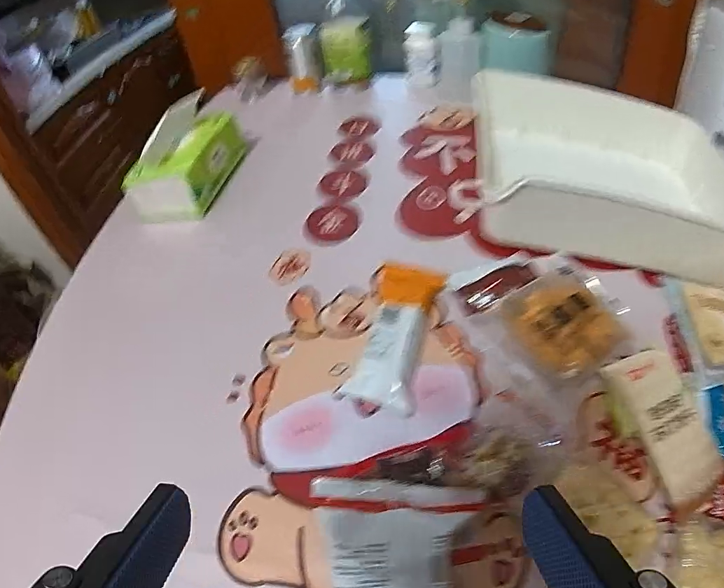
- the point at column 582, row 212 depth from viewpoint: 330 millimetres
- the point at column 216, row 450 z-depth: 287 millimetres
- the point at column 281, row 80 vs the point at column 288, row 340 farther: The point at column 281, row 80
